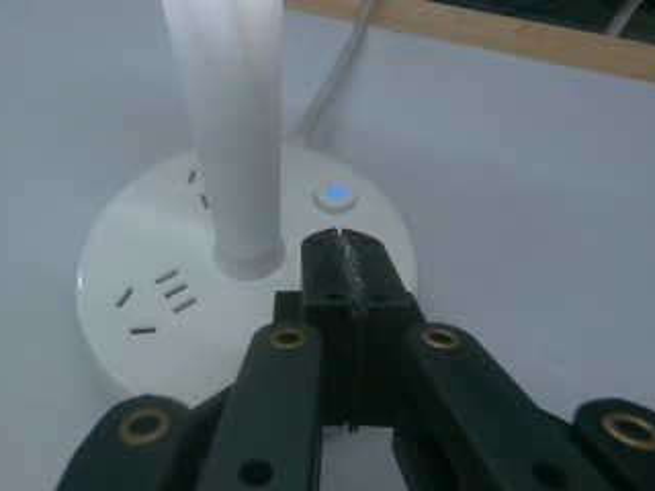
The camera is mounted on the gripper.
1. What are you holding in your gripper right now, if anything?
Nothing.
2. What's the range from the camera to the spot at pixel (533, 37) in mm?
It's roughly 351 millimetres from the lens.
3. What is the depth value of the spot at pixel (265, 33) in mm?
Around 83 millimetres.
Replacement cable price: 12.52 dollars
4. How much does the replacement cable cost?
The replacement cable costs 12.52 dollars.
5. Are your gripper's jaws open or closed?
My gripper's jaws are closed.
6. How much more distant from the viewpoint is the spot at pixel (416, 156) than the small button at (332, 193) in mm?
Looks like 65 millimetres.
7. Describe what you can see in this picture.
A black gripper is above a round white power strip with outlet slots, a white central column, a blue-lit button and a cable, all on a pale surface.
